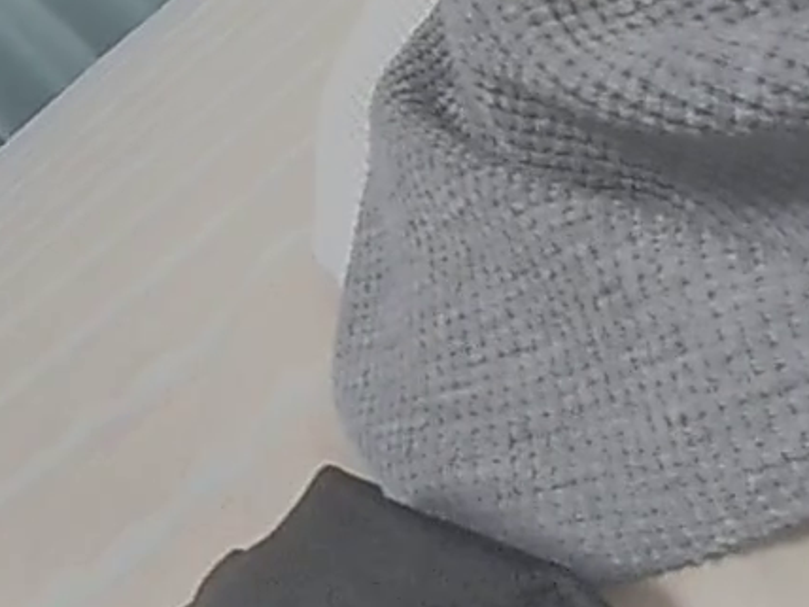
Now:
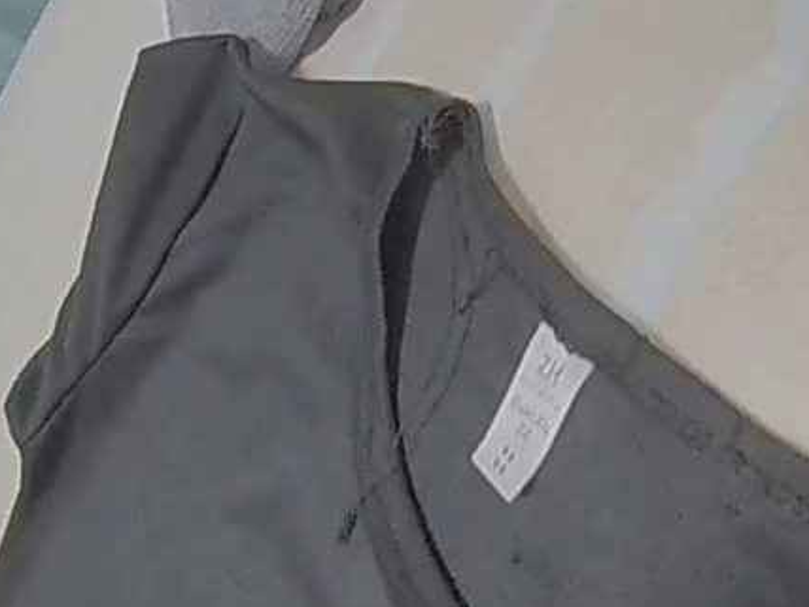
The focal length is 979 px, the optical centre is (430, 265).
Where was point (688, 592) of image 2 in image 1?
out of view
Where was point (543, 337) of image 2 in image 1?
out of view
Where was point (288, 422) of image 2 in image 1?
out of view
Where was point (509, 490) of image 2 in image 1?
out of view
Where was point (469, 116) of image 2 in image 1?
out of view
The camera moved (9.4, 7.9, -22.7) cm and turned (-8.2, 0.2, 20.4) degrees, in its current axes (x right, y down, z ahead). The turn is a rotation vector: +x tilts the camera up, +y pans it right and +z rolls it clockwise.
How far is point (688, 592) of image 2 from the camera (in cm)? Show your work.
Same point in image 1: out of view, so can't triangulate
Depth ≈ 15.0 cm
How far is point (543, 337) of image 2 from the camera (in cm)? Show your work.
Same point in image 1: out of view, so can't triangulate
Depth ≈ 19.7 cm
